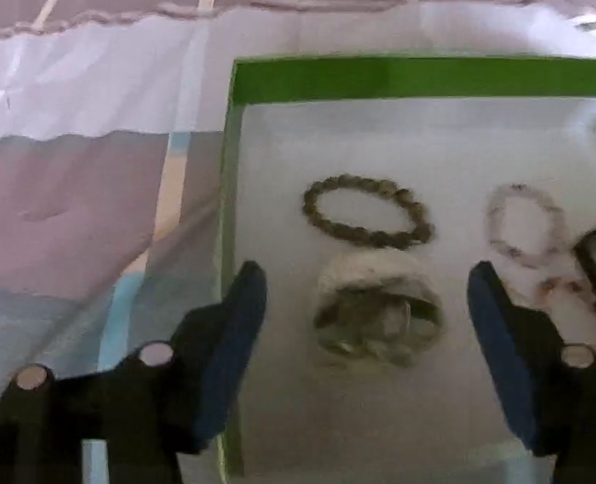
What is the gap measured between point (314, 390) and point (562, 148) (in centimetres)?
23.7

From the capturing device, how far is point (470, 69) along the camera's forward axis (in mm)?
230

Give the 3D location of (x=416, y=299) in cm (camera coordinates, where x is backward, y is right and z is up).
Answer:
(-20.5, 5.5, -2.8)

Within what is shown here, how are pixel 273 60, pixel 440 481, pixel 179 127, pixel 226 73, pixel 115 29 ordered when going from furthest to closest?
1. pixel 115 29
2. pixel 226 73
3. pixel 179 127
4. pixel 273 60
5. pixel 440 481

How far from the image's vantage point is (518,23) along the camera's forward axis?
1.116 feet

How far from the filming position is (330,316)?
204 millimetres

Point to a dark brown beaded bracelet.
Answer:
(366,214)

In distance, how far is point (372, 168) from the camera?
0.900 ft

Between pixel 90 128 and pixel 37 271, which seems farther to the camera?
pixel 90 128

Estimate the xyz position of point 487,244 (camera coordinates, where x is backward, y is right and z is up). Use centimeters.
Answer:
(-24.5, 11.1, -0.4)

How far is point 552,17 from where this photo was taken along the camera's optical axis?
13.21 inches

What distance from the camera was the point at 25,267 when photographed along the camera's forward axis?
25.0 cm

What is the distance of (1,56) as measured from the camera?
359 mm

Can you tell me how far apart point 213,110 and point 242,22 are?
11.0 cm

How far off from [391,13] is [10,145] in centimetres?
35.4

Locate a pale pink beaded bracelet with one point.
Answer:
(524, 220)

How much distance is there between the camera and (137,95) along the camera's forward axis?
31.7 cm

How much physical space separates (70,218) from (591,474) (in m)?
0.293
